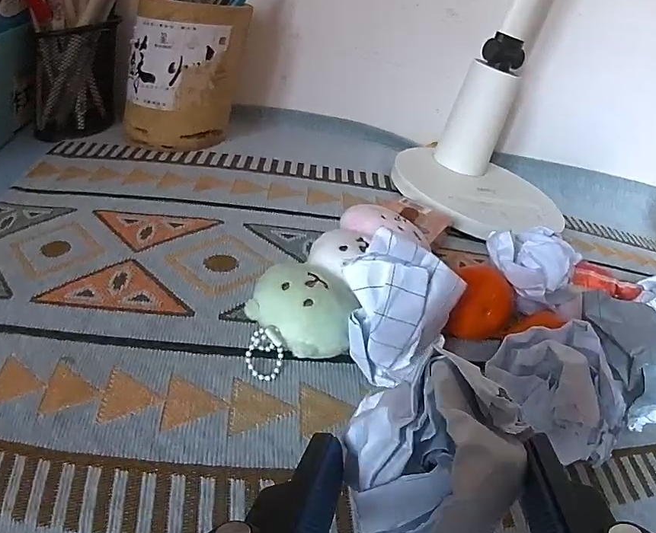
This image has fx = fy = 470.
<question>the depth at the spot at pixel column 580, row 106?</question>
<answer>17.5 inches.</answer>
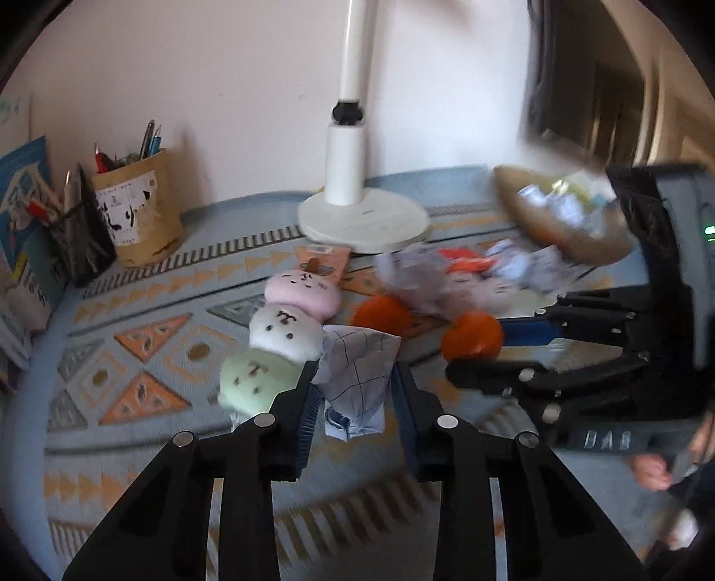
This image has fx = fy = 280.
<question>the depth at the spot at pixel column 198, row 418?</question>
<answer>5.5 inches.</answer>
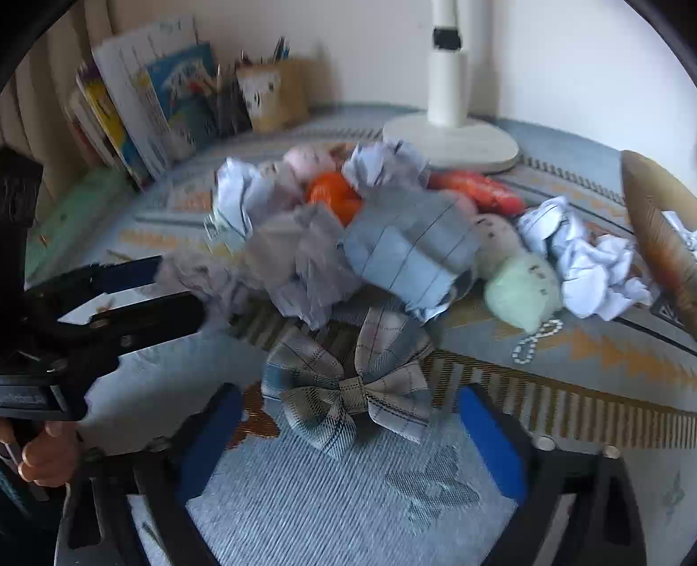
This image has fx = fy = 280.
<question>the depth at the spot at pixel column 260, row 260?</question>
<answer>5.0 inches.</answer>
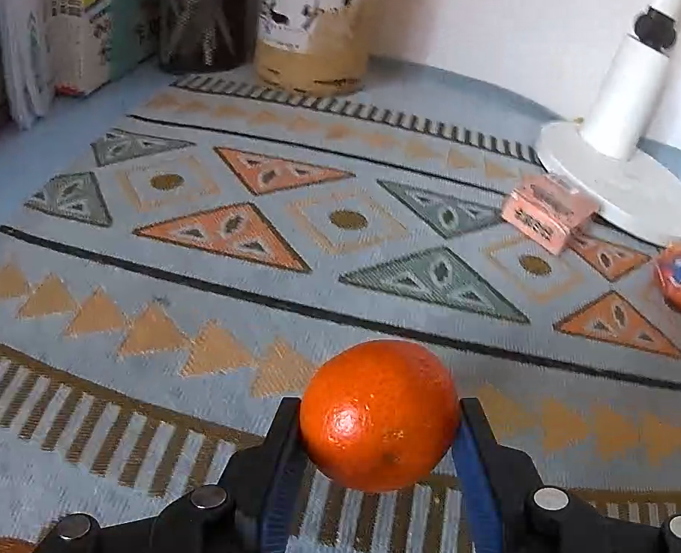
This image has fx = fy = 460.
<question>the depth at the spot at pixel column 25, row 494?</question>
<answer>4.3 inches.</answer>
